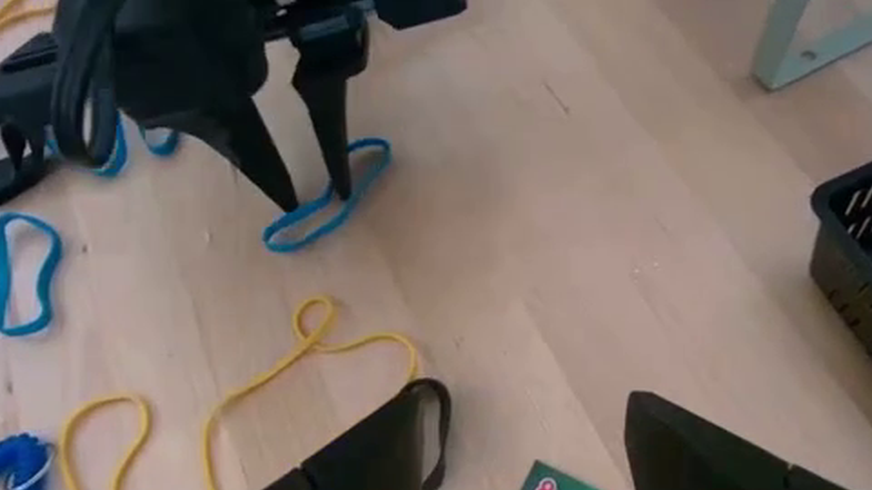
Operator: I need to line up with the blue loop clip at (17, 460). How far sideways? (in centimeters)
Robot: The TCP must translate sideways to align with the blue loop clip at (17, 460), by 21.5 cm left.
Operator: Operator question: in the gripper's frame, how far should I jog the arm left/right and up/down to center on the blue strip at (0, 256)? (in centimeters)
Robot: To center the blue strip at (0, 256) on the tool axis, the gripper moves 26.2 cm left and 2.3 cm down.
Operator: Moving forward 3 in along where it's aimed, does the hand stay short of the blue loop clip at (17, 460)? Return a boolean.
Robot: True
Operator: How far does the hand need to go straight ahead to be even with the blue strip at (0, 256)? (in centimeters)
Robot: The fingertips would draw even with the blue strip at (0, 256) after a forward move of 20.4 cm.
